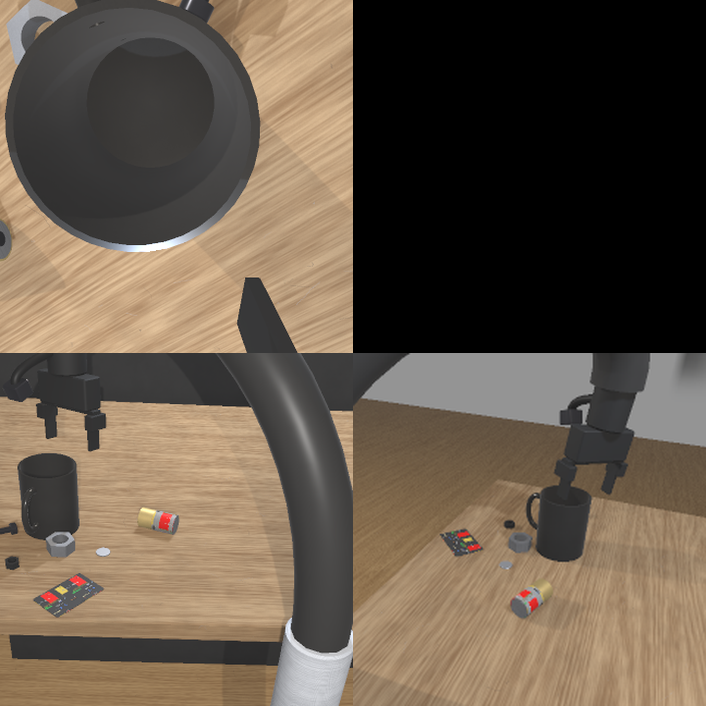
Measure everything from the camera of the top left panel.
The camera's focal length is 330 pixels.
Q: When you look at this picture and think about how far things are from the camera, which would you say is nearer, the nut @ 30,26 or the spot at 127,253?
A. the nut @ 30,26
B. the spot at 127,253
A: A. the nut @ 30,26
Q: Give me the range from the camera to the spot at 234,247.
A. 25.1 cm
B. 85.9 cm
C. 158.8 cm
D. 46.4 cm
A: A. 25.1 cm
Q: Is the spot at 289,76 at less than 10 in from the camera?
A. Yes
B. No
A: A. Yes
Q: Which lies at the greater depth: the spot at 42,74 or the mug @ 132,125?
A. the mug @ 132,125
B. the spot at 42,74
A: A. the mug @ 132,125
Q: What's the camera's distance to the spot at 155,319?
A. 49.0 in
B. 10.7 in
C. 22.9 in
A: B. 10.7 in
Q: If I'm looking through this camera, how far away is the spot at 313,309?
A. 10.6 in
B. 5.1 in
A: A. 10.6 in
